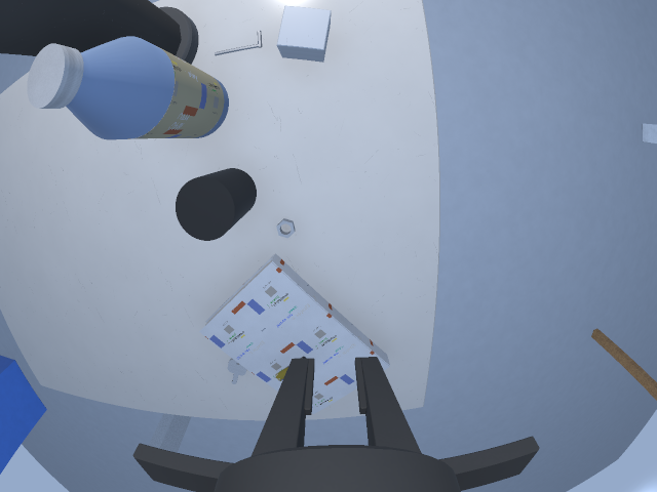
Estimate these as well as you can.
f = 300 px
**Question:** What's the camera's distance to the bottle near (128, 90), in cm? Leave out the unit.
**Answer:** 11.5

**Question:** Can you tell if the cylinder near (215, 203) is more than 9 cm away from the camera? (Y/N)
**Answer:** Y.

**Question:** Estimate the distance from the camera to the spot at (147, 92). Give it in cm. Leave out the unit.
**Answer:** 12.5

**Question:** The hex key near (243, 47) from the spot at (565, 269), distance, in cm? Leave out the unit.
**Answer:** 142.9

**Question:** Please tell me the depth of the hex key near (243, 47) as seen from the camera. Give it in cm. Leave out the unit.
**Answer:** 23.2

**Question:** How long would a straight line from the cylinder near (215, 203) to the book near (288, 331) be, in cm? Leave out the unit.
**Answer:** 16.5

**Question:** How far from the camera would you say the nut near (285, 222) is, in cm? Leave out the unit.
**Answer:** 28.5

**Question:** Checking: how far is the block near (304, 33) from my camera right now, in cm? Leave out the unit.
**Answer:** 20.0

